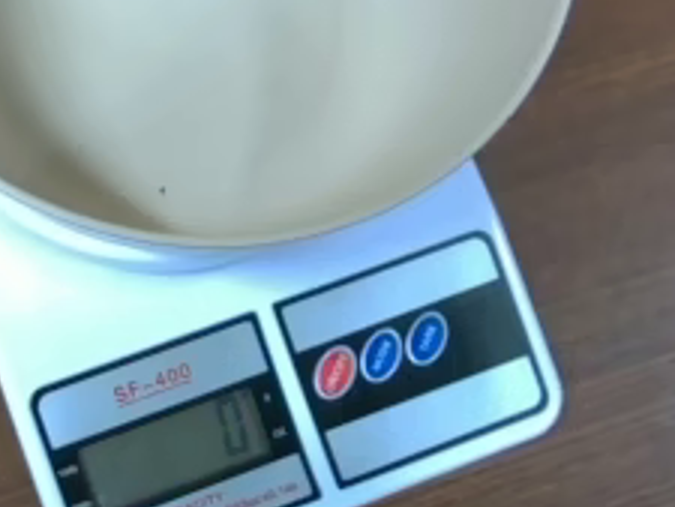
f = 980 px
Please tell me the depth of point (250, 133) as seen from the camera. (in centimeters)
Close to 27.0 cm.
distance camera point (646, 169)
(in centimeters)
Point (646, 169) sits about 34.3 cm away.
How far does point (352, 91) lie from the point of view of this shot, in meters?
Estimated at 0.277 m.
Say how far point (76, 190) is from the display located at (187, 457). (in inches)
I'd say 3.1 in.
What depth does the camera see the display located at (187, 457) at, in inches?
About 10.4 in.
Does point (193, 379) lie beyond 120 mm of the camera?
Yes
